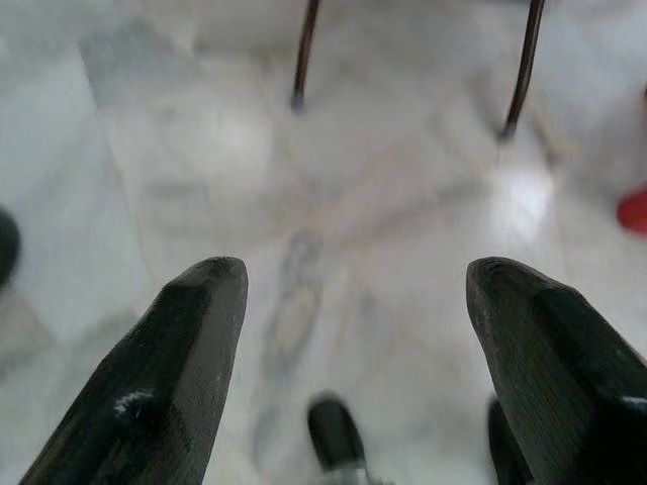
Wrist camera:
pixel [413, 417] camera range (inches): 25
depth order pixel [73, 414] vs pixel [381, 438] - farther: pixel [381, 438]
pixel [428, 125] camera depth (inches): 32
